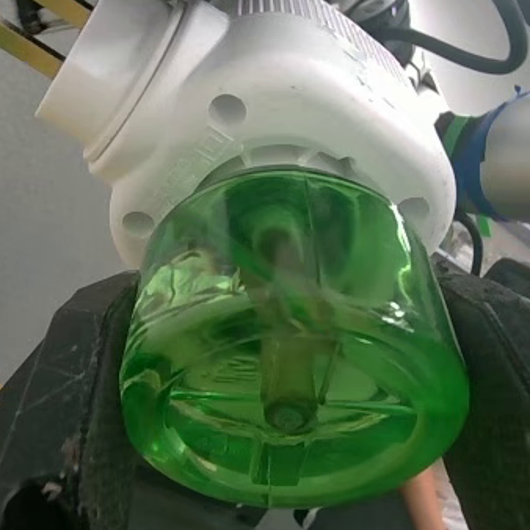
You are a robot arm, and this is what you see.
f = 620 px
Before I do anything, I need to know how wide the translucent green liquid bottle is. In inches, please.
1.5 inches.

